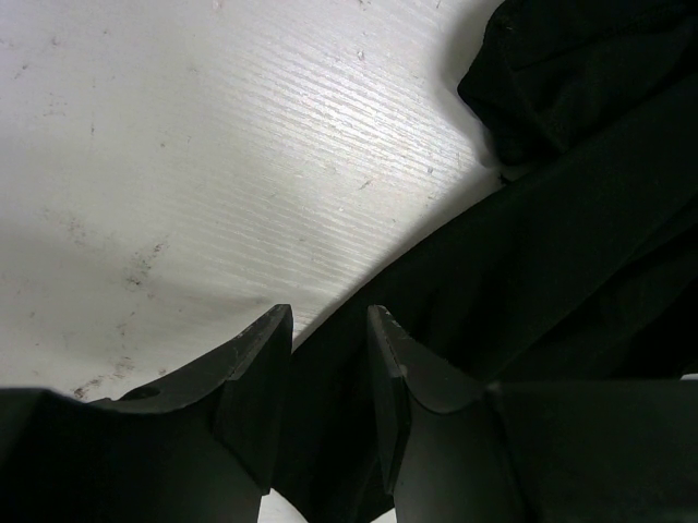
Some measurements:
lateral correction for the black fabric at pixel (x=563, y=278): right
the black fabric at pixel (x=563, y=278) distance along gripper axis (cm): 2.9
